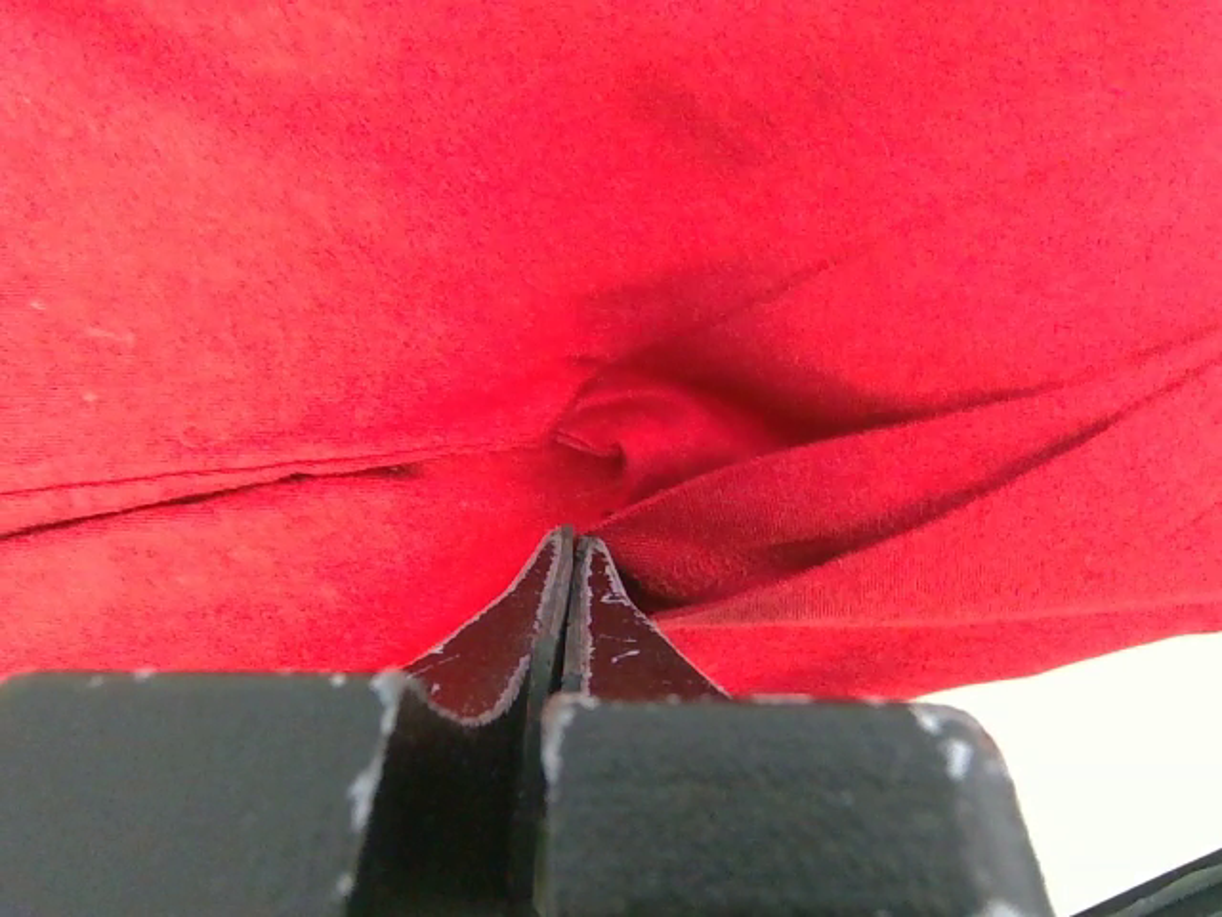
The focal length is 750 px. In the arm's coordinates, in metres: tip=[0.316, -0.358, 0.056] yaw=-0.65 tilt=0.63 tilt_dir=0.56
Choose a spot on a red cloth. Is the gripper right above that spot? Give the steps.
Red cloth: pixel (821, 304)
Where the gripper would land: (553, 502)
Gap right in the image ≈ 0.058 m
Gap up in the image ≈ 0.046 m
Image right, in the arm's axes = (cos(yaw), sin(yaw)) = (cos(-0.65), sin(-0.65)) = (0.796, -0.605)
Image up, in the arm's axes = (-sin(yaw), cos(yaw)) = (0.605, 0.796)
Move = gap right × image right + gap up × image up = 0.058 × (0.796, -0.605) + 0.046 × (0.605, 0.796) = (0.074, 0.002) m
Goal = tip + move = (0.316, -0.358) + (0.074, 0.002) = (0.390, -0.356) m
Length of the move = √(0.074² + 0.002²) = 0.074 m
Lined up (within 0.02 m)? 0.074 ≥ 0.02, so no
